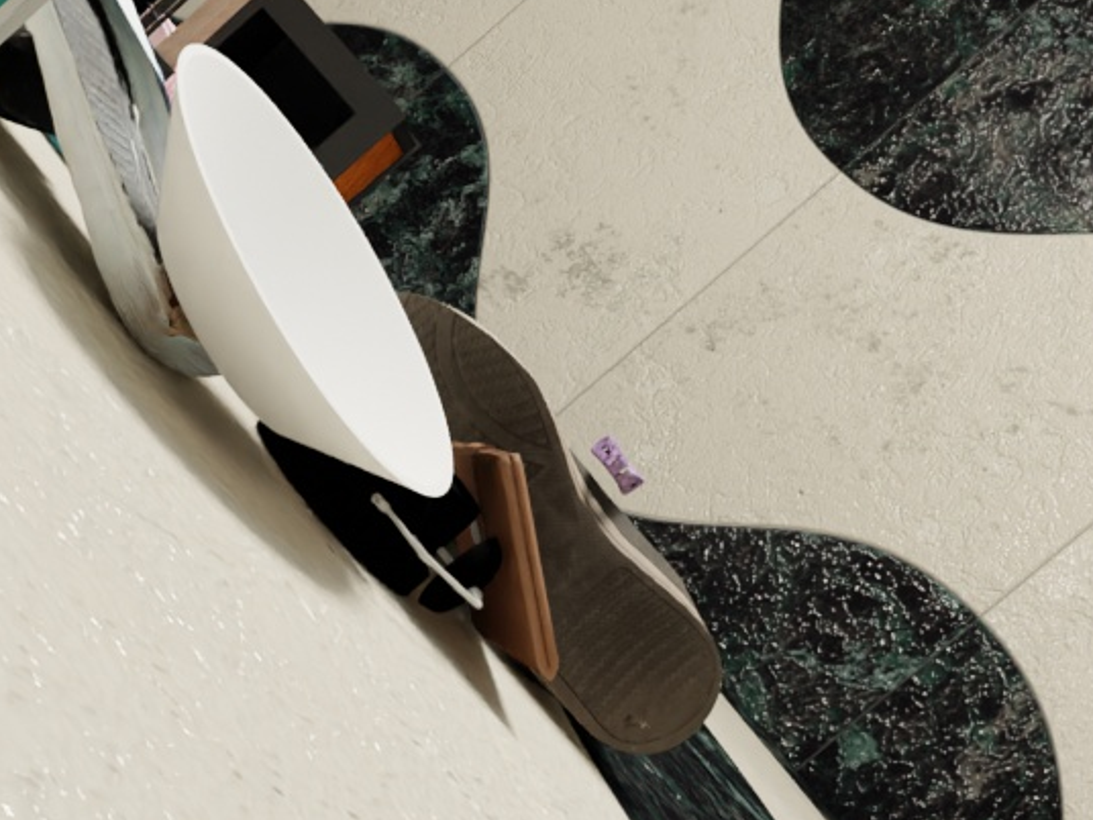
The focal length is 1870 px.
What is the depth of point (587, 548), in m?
0.827
